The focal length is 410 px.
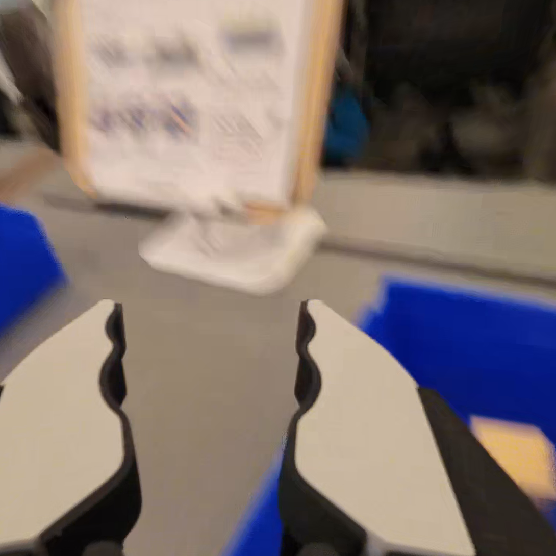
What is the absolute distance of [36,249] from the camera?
53.5cm

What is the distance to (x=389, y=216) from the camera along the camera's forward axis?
0.58 meters

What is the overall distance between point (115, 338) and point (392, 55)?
5.101ft

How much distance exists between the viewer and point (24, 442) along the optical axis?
2.60 inches

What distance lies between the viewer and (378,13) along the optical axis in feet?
4.57

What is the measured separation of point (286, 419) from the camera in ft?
1.19

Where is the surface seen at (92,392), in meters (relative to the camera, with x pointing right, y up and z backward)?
(-0.040, -0.025, -0.080)

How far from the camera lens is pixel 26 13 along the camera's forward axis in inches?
95.23

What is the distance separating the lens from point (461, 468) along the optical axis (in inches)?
2.93

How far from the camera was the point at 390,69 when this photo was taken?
1474 mm

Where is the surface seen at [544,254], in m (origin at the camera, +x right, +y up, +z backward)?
(0.269, 0.017, -0.483)

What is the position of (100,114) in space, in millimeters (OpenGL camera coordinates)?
(-209, 185, -479)

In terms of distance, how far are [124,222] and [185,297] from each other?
259 mm

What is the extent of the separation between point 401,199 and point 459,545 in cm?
57.7

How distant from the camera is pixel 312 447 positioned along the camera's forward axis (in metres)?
0.07
